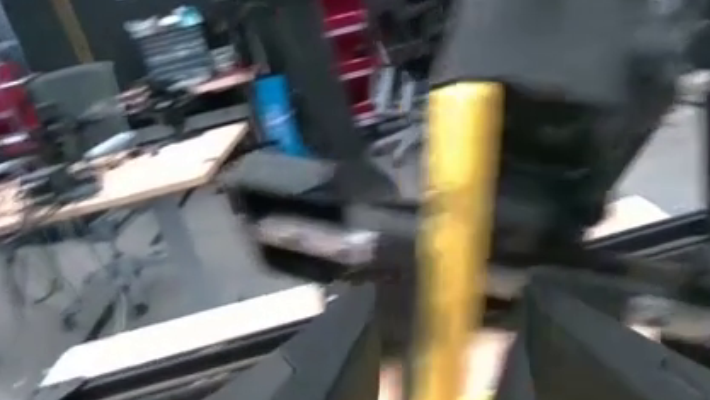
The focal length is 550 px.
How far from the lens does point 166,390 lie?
55.3cm

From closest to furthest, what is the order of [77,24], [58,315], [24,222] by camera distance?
[24,222] < [58,315] < [77,24]

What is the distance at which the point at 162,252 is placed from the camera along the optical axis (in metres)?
3.073

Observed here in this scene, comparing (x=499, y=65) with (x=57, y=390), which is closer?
(x=499, y=65)

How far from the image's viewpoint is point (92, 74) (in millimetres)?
2615

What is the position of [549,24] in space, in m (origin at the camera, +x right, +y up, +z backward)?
(0.049, 0.044, -0.136)

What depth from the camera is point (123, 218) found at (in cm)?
303.6

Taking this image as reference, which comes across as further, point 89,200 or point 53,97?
point 53,97

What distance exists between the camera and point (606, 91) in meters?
0.129

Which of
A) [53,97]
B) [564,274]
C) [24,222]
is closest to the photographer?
[564,274]

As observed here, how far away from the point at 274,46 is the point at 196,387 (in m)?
0.328

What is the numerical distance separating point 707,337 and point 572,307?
0.314 ft

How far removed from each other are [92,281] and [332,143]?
2.840 m

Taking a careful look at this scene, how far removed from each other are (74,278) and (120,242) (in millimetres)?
339

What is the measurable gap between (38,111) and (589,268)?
102.61 inches

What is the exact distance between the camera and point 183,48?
388.9 cm

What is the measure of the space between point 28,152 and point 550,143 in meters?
2.504

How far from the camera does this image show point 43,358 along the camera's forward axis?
2526 mm

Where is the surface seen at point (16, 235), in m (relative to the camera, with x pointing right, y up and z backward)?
(-1.022, -0.110, -1.760)

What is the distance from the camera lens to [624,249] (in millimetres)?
561

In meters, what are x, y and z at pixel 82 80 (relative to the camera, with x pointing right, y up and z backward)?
(-1.208, 0.530, -2.587)

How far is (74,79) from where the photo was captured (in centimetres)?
258.3

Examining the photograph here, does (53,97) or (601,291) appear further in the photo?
(53,97)
